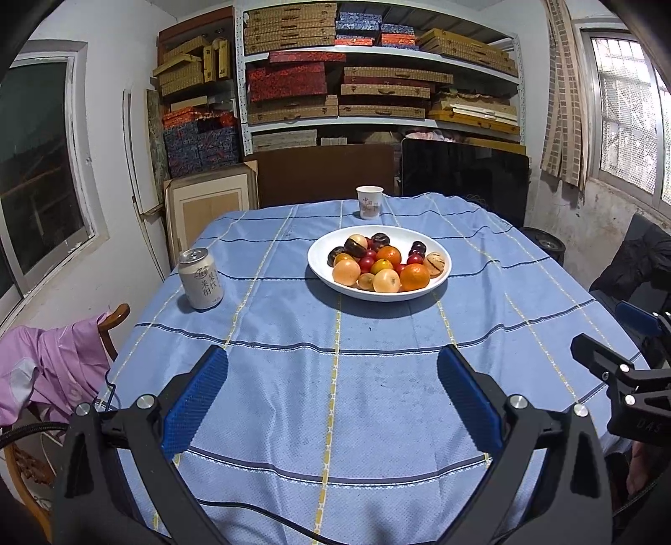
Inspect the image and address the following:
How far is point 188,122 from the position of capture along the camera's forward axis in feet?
4.18

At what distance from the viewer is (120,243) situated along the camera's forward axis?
1.06 metres

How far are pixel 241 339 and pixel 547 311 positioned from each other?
0.50 meters

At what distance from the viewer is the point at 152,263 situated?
1349 millimetres

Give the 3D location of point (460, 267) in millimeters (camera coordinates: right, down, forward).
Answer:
(253, -17, 463)

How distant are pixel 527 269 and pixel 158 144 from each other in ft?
6.46

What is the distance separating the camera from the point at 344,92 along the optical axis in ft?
3.92

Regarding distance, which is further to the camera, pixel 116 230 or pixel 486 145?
pixel 486 145

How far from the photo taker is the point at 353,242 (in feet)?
1.46

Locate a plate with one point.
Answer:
[323, 268]

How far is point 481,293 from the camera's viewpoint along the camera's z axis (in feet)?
1.27

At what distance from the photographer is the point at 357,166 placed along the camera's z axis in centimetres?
141.6

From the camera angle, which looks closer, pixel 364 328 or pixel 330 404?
pixel 330 404

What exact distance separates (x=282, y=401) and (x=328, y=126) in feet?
5.02

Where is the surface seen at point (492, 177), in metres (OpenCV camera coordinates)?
(1.054, -0.649, 1.356)

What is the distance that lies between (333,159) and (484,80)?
1.40 meters

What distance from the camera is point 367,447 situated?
203 mm

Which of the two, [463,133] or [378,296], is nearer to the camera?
[378,296]
